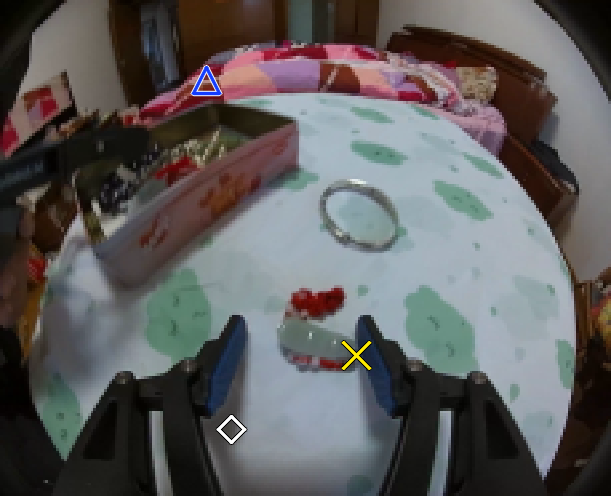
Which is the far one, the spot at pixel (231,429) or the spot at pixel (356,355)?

the spot at pixel (356,355)

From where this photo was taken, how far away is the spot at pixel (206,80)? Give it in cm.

72.0 centimetres

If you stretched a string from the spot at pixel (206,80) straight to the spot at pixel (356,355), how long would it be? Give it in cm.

110.2 centimetres

